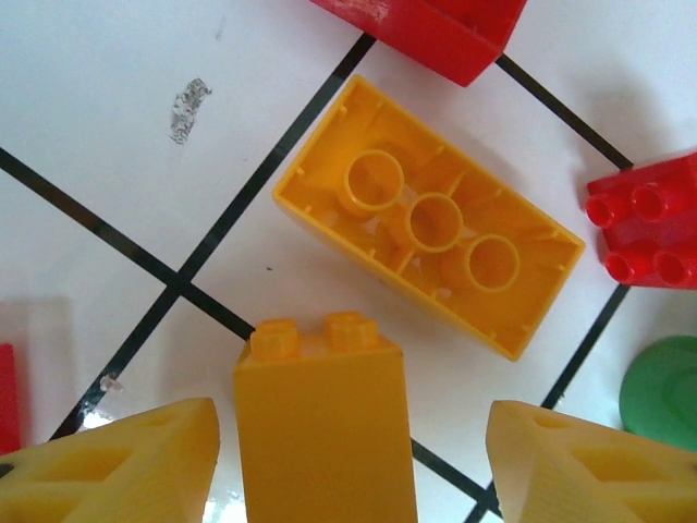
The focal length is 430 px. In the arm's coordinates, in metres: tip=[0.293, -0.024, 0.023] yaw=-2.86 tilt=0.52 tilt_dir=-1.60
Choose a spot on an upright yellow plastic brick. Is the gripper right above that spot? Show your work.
Upright yellow plastic brick: pixel (323, 459)
Where the gripper would land: (352, 420)
Error right in the picture ≈ -0.008 m
Error up in the picture ≈ -0.003 m
Picture right, in the arm's axes = (cos(yaw), sin(yaw)) = (cos(-2.86), sin(-2.86)) = (-0.961, -0.278)
Picture up, in the arm's axes = (-sin(yaw), cos(yaw)) = (0.278, -0.961)
Move = error right · picture right + error up · picture up = -0.008 · (-0.961, -0.278) + (-0.003) · (0.278, -0.961) = (0.007, 0.005) m
New position = tip + move = (0.293, -0.024) + (0.007, 0.005) = (0.300, -0.019) m
Length of the move = √(0.007² + 0.005²) = 0.009 m
Lined up (within 0.02 m)? 0.009 < 0.02, so yes
